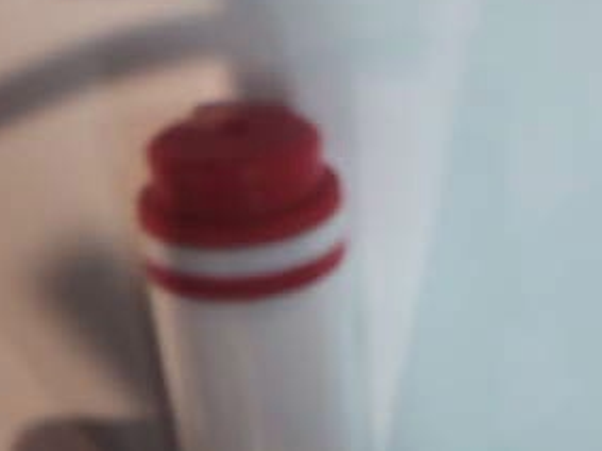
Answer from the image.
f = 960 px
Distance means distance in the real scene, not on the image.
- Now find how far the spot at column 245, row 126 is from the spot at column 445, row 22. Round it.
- 2 centimetres
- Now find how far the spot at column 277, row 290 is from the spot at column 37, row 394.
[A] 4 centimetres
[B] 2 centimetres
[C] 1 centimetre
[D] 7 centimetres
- [A]
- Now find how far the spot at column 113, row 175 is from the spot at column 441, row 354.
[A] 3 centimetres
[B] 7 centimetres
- [A]
